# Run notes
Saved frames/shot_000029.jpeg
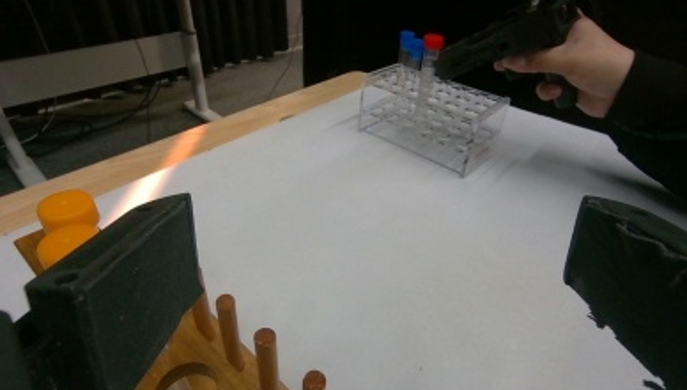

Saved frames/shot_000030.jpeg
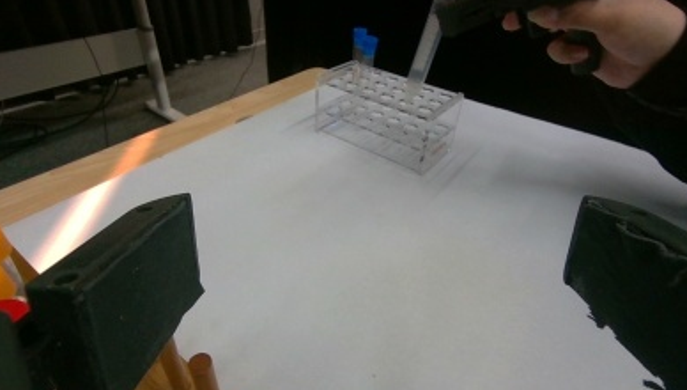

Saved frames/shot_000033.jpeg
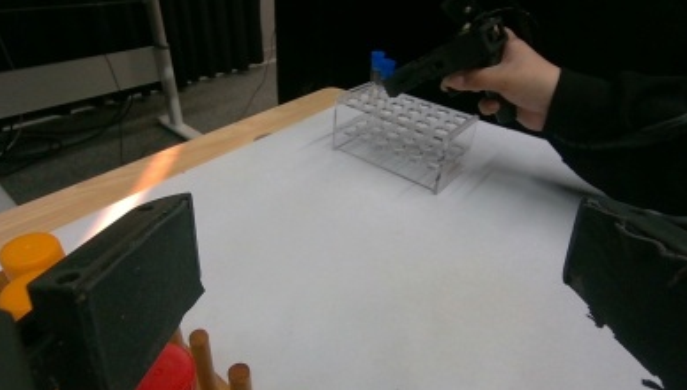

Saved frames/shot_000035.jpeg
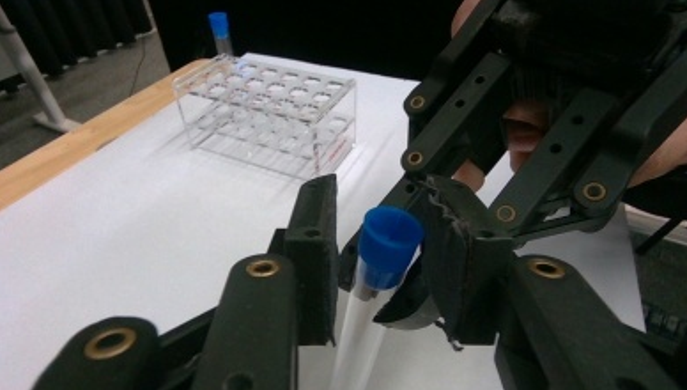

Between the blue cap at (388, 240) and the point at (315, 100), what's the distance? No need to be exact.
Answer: 26cm
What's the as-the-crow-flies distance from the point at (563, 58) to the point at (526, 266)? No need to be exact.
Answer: 9cm
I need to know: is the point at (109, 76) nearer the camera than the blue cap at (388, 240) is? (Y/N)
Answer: N
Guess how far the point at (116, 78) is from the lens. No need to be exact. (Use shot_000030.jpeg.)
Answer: 207cm
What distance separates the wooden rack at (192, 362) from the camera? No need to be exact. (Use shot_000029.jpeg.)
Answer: 15cm
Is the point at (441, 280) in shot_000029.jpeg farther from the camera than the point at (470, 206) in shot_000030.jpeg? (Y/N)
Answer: N
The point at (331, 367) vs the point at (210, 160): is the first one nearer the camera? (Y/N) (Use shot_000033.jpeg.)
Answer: Y
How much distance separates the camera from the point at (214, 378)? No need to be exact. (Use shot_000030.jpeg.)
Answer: 18cm
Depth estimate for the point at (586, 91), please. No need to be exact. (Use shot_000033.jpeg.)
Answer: 38cm
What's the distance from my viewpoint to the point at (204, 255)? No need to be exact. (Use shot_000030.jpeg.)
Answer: 32cm
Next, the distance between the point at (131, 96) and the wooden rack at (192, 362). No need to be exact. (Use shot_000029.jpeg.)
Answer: 225cm
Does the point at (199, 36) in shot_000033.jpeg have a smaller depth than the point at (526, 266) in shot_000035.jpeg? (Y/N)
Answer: N
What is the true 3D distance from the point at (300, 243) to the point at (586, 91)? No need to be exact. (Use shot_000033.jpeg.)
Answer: 32cm
